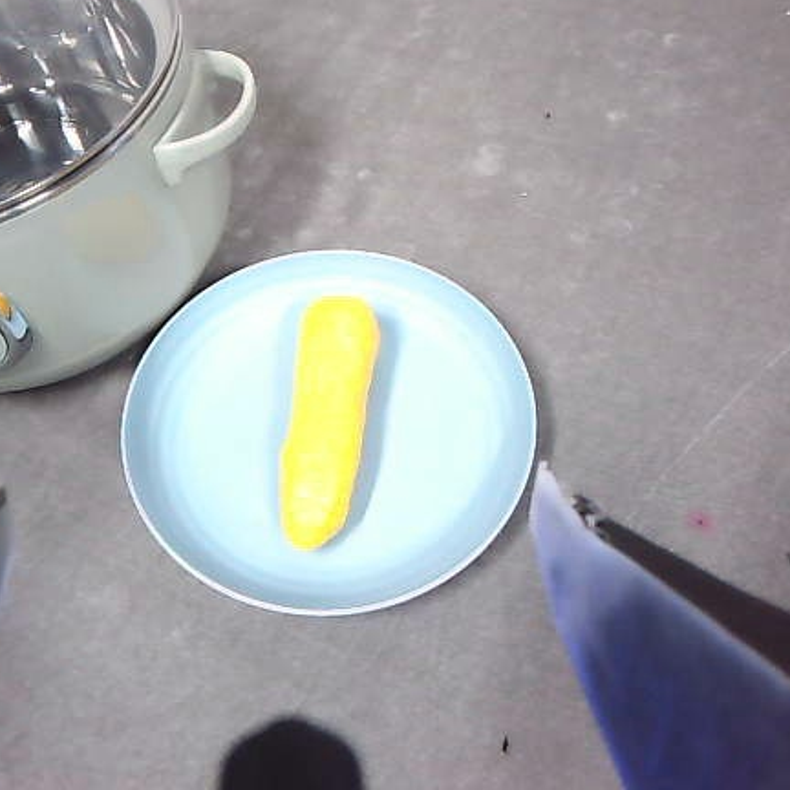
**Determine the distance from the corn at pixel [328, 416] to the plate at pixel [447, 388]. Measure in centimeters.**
7.1 centimeters

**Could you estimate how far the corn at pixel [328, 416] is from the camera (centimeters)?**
38.3 centimeters

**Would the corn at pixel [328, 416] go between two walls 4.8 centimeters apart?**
yes

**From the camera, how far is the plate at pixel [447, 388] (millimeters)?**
416 millimeters

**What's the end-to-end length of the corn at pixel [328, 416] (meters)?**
0.125 meters

